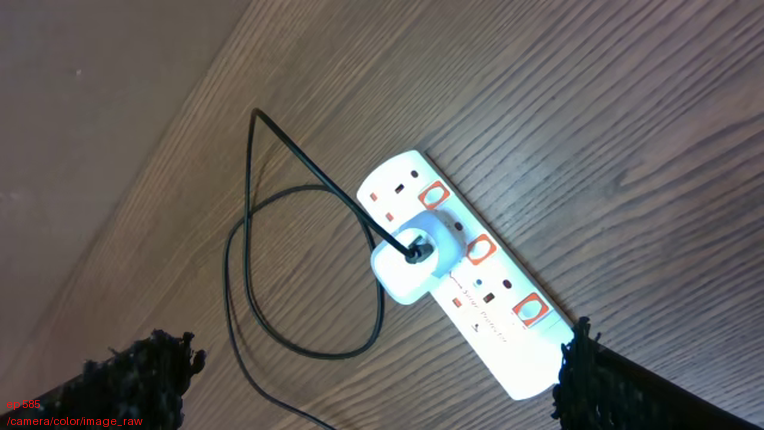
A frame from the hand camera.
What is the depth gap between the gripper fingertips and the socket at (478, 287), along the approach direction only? Around 17 centimetres
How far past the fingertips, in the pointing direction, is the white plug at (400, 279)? Around 17 centimetres
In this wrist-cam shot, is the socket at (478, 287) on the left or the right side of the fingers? Right
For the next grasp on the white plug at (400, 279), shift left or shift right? Right
